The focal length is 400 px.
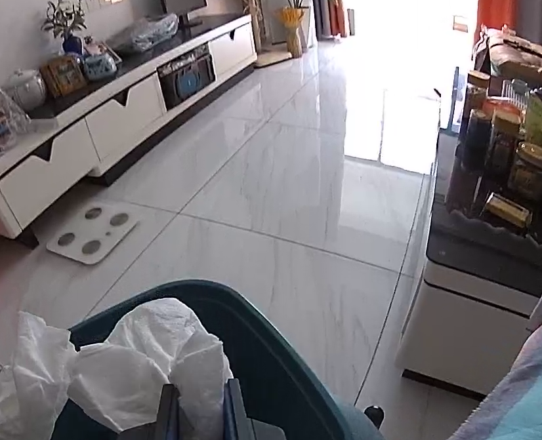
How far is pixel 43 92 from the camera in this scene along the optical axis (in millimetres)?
1409

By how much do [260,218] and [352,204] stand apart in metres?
0.343

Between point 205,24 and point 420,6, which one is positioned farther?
point 420,6

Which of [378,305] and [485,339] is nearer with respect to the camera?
[485,339]

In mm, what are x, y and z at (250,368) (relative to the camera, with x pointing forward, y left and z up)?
(251, 12, -96)

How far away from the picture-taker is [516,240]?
686mm

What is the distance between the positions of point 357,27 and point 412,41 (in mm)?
501

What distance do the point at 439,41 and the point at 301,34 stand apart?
1340 mm

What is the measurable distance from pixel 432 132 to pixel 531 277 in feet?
4.842

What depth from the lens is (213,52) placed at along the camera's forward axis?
85.82 inches

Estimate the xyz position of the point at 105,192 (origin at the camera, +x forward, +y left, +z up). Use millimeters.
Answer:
(1568, 672, 130)

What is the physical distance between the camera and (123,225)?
138.6 cm

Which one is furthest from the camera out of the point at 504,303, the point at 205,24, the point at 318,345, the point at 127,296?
the point at 205,24

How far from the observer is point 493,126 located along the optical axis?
32.21 inches

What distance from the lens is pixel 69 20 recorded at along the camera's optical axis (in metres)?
1.531

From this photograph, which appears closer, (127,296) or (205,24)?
(127,296)

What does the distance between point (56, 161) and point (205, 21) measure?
4.981ft

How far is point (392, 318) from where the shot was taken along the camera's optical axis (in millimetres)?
1047

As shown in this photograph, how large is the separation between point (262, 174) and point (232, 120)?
55.9 centimetres

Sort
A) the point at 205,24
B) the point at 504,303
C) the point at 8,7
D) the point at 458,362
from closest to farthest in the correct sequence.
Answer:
the point at 504,303
the point at 458,362
the point at 8,7
the point at 205,24

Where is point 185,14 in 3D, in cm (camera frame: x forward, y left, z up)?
(227.6, 46.7, 132.1)

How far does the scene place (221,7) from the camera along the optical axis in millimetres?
2707

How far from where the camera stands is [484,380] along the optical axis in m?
0.735
